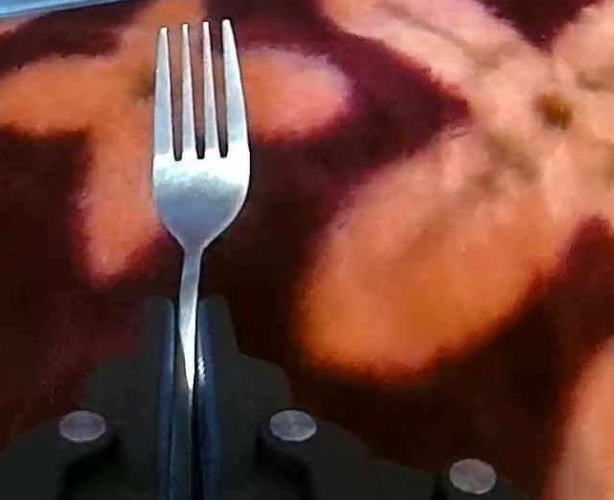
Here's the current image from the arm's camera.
Distance of the surface at column 91, row 135 from the lens? Use a full sentence.
Answer: The distance from the camera to the surface at column 91, row 135 is 147 millimetres.
Give an estimate of the distance between the surface at column 203, row 390 and the surface at column 544, row 285. Use a full sentence.
Answer: The distance separating the surface at column 203, row 390 and the surface at column 544, row 285 is roughly 80 millimetres.
So how far away from us is the surface at column 203, row 390 in this picture? Use a full sentence.
Answer: Seen from the camera, the surface at column 203, row 390 lies at a depth of 94 millimetres.
Does the surface at column 594, row 492 fall at a range of less than 200 millimetres from the camera? Reply YES or NO.
Answer: YES.
i need the depth for the surface at column 544, row 285
Use a full sentence.
Answer: The surface at column 544, row 285 is at a depth of 127 millimetres.
The surface at column 122, row 482 is how far from the camera? Use a full sentence.
Answer: Measured from the camera, the surface at column 122, row 482 is 74 millimetres away.
